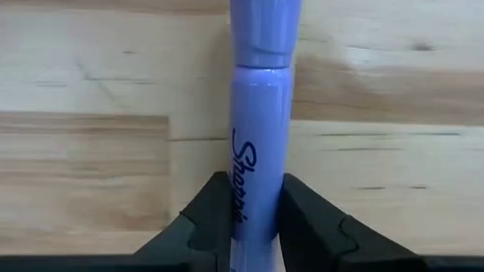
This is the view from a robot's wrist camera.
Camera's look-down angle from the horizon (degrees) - 71°
